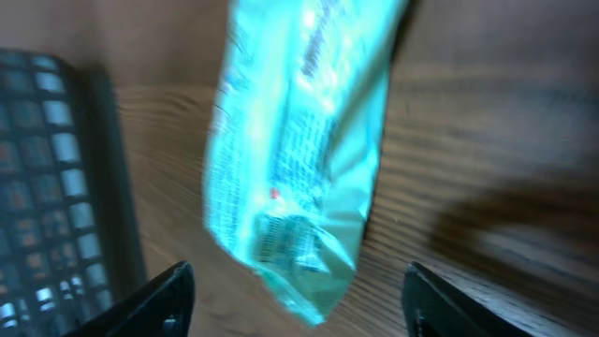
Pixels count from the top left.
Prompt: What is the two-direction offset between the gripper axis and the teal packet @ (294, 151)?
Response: 0.1 centimeters to the left and 3.2 centimeters up

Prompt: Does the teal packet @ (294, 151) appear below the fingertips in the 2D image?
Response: no

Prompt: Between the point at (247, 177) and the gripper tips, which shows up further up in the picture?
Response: the point at (247, 177)

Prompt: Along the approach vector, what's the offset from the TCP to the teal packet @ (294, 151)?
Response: 2.8 centimeters

